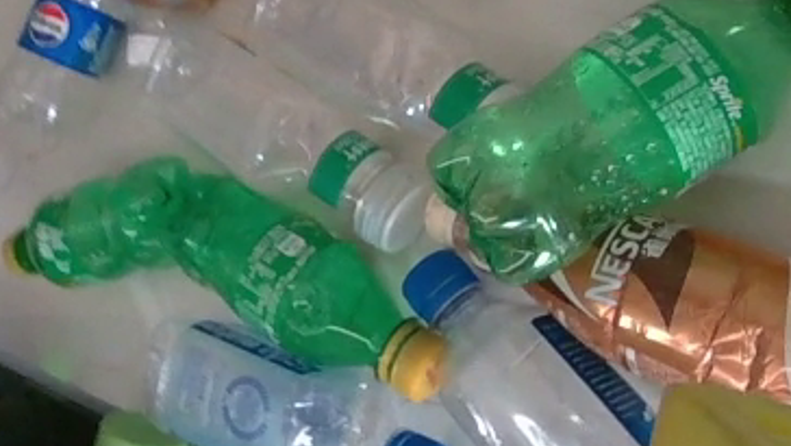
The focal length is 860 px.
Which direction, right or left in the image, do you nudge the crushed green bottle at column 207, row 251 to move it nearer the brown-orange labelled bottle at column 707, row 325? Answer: right
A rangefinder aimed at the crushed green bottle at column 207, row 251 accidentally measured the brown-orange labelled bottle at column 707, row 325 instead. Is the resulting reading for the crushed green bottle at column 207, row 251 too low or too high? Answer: too low
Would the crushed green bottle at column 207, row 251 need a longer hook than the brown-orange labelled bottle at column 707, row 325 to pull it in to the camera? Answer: yes
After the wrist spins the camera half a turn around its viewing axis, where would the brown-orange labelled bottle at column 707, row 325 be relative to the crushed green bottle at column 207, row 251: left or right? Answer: left
